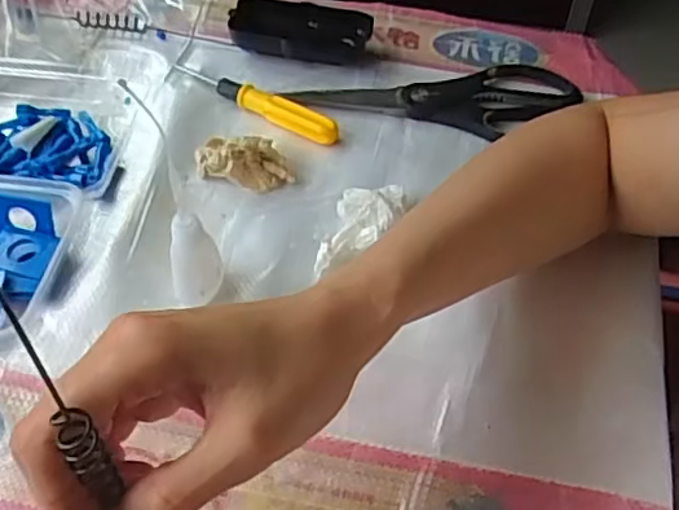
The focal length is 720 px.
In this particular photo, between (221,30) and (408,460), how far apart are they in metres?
0.40

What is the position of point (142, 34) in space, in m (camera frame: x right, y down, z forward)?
(-0.161, -0.181, 0.600)

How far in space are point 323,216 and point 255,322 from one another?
8.73 inches

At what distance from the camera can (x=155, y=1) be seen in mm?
617

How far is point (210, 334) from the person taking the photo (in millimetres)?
251

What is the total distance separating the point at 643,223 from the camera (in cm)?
41.1

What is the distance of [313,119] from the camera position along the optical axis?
0.51m

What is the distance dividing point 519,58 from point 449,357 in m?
0.30

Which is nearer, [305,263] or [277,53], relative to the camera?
[305,263]

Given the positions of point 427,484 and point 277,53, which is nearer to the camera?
point 427,484

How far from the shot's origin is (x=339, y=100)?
54.1 cm

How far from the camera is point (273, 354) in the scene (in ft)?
0.83

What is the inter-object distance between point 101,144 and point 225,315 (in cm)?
28.9

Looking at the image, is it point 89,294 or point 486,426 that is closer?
point 486,426

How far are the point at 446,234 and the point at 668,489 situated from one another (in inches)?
6.84

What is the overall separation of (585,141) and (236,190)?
0.22 m

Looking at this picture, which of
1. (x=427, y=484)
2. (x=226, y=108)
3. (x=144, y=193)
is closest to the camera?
(x=427, y=484)

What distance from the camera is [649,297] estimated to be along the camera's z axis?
17.01 inches

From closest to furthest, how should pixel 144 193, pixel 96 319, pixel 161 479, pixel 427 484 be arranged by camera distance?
pixel 161 479, pixel 427 484, pixel 96 319, pixel 144 193

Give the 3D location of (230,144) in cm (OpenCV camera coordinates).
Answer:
(-7.1, -7.3, 47.8)

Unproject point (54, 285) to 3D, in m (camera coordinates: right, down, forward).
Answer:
(-0.170, 0.018, 0.438)

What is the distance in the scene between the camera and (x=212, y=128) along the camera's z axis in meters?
0.53

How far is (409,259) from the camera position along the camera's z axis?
315 millimetres
